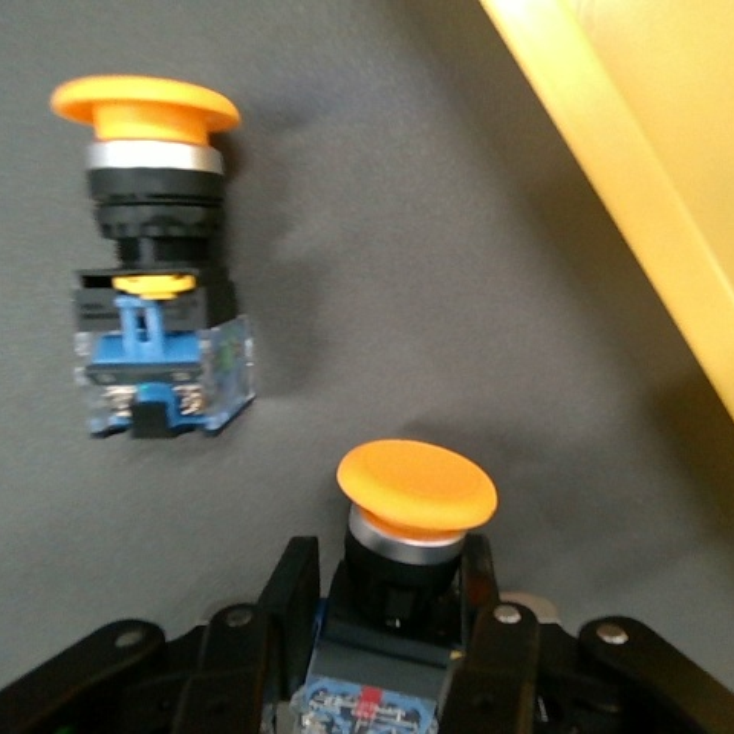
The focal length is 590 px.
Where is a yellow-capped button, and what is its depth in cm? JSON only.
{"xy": [126, 107], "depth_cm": 12.3}
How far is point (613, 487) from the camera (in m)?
0.173
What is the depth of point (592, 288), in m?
0.162
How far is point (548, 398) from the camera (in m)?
0.167
